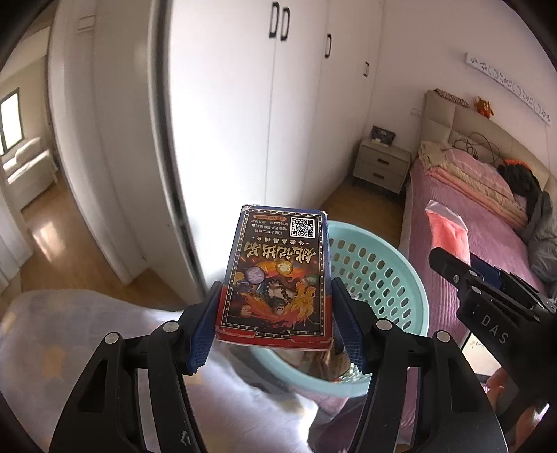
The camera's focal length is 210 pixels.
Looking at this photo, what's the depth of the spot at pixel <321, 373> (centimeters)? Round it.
Roughly 24 centimeters.
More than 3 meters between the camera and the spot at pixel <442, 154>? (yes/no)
No.
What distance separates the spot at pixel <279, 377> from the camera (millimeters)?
Roughly 166 millimeters.
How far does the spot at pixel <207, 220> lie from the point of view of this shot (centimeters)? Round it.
Roughly 52 centimeters.
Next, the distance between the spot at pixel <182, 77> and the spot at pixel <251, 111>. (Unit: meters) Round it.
Roughly 0.24 meters.
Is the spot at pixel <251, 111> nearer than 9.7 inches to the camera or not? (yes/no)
No.
